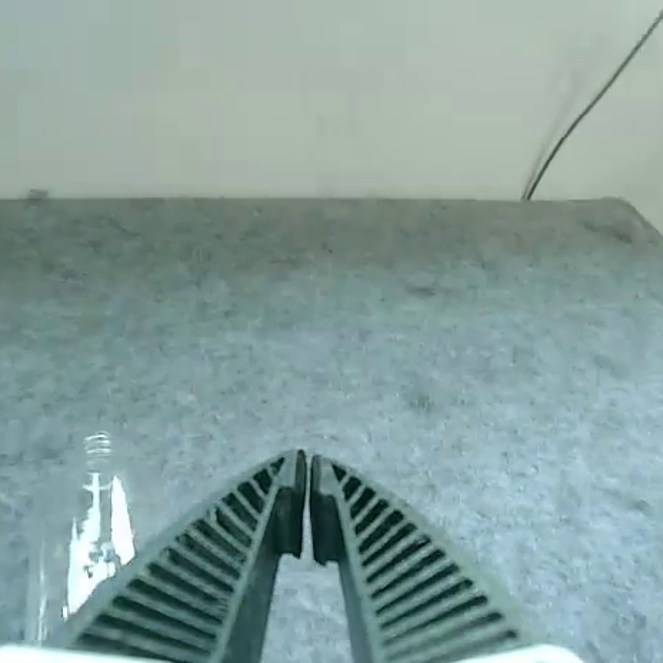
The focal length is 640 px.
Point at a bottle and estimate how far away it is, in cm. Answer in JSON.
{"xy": [83, 532], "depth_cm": 22.9}
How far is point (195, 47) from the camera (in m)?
0.394
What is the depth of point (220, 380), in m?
0.305
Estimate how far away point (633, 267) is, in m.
0.478
